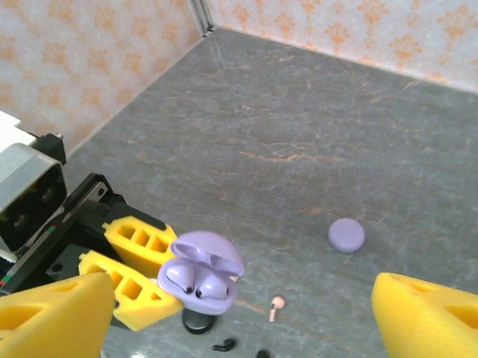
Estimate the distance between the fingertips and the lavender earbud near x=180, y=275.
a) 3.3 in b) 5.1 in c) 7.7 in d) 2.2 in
a)
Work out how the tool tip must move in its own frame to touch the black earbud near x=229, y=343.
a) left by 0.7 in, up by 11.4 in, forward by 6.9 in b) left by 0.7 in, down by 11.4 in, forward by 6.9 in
b)
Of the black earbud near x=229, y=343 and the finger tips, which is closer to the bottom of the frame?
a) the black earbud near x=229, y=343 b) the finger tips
a)
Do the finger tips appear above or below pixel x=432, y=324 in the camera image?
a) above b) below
a)
